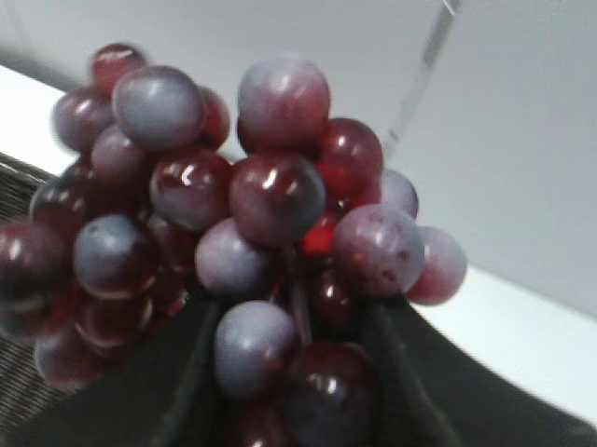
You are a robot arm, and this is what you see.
Tell me if the grape at <243, 214> is nearer to the camera than 7.4 inches.
[A] Yes
[B] No
Answer:
A
From this vantage point, how far off is the spot at <557, 106>?
[A] 12.7 inches
[B] 21.9 inches
Answer:
A
The spot at <65, 257> vs the spot at <465, 308>, which is nearer the lens?
[A] the spot at <65, 257>
[B] the spot at <465, 308>
Answer:
A
distance from the spot at <409, 306> to the grape at <243, 214>?
[A] 2.6 inches
[B] 1.5 inches
Answer:
B
Quick one: depth of the spot at <61, 346>?
[A] 2.5 inches
[B] 4.5 inches
Answer:
B
How far from the camera would you say the spot at <409, 306> is?
[A] 3.7 inches
[B] 0.5 inches
[C] 1.9 inches
[D] 1.0 inches
Answer:
A
